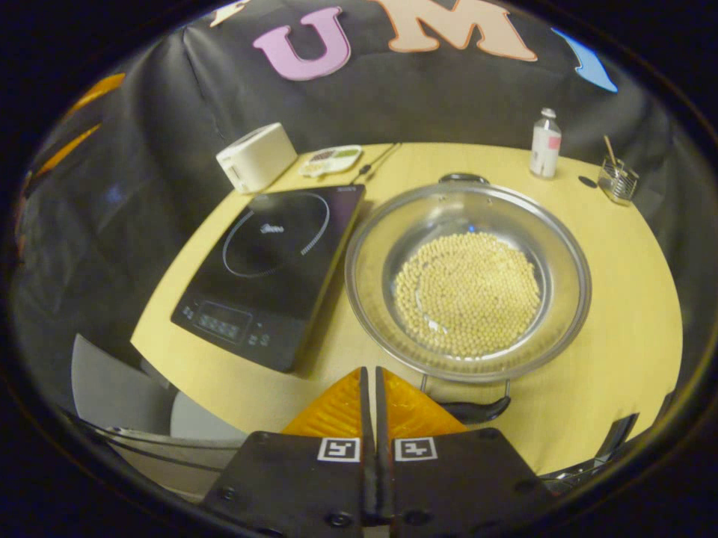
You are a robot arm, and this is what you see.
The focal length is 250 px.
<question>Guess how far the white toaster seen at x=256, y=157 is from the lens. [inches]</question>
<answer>20.0 in.</answer>
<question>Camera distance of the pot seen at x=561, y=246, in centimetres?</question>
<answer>21.7 cm.</answer>
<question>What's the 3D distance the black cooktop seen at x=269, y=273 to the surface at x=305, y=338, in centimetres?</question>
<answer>11.5 cm.</answer>
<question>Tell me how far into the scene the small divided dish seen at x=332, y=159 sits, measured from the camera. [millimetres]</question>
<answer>566 mm.</answer>
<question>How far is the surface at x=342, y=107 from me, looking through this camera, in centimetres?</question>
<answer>51.6 cm.</answer>
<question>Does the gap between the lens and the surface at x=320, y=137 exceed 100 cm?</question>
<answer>No.</answer>
